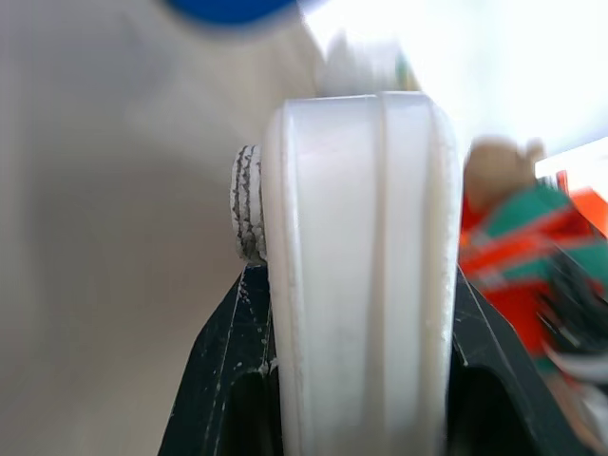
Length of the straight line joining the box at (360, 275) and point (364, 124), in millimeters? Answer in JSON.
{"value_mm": 24}

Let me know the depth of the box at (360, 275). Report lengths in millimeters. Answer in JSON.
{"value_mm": 59}

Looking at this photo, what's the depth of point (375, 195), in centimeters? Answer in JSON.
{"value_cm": 5.9}

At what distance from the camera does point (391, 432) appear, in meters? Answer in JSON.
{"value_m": 0.059}

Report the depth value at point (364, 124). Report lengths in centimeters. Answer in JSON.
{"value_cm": 6.1}

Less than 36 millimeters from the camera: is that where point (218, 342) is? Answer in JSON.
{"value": false}

